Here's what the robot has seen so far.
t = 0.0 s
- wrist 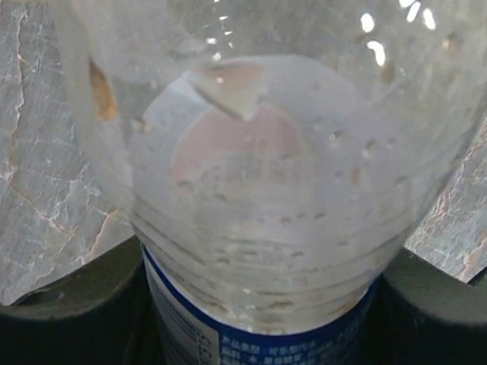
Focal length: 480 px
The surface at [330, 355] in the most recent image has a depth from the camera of 3.4 inches.
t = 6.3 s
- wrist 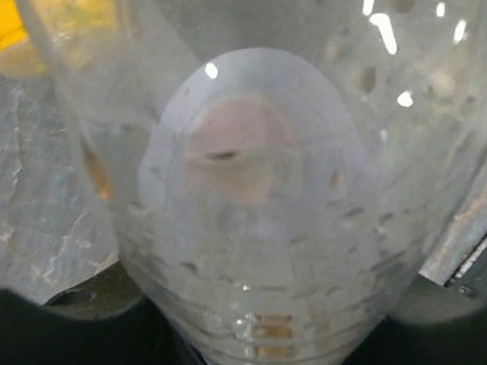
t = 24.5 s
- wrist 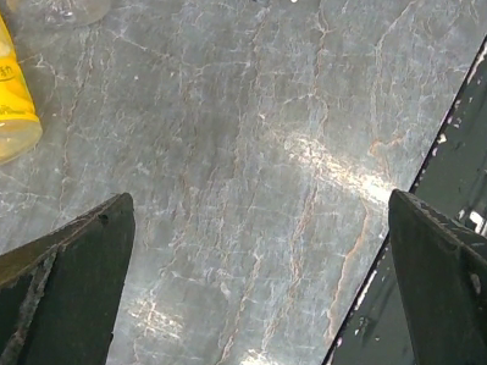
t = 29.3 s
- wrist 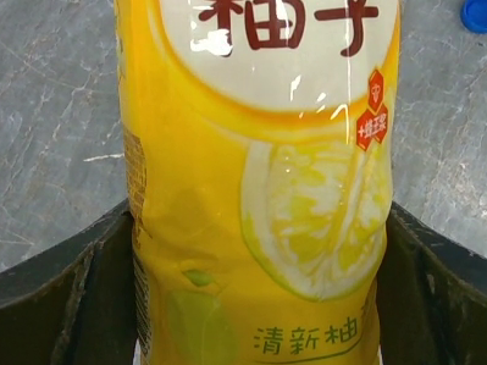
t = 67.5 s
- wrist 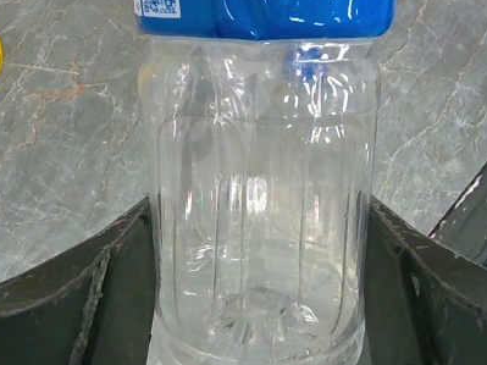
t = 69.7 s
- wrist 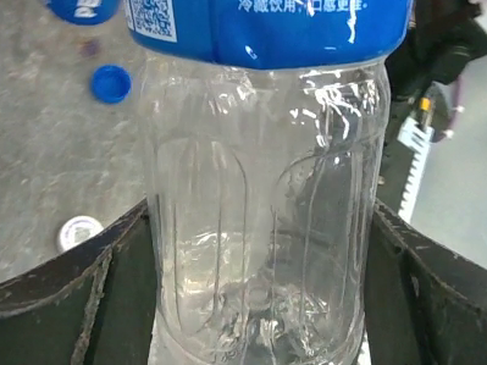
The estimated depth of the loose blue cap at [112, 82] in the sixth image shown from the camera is 15.4 inches.
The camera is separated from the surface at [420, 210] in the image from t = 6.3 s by 11.2 inches.
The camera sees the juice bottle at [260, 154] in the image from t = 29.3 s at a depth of 3.3 inches.
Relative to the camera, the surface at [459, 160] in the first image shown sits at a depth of 10.0 inches.
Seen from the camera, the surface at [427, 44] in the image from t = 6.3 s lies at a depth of 10.1 inches.
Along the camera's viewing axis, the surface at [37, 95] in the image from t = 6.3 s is 11.6 inches out.
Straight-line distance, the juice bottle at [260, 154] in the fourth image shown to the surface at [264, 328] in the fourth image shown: 1.3 inches.
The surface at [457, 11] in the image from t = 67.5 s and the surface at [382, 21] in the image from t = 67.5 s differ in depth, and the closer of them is the surface at [382, 21] in the image from t = 67.5 s.
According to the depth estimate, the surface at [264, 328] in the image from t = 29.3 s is 3.7 inches from the camera.
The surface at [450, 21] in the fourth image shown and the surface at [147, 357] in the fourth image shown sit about 13.5 inches from each other.
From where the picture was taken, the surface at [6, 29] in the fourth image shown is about 15.4 inches away.
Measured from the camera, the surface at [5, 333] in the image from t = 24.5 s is 3.2 inches away.
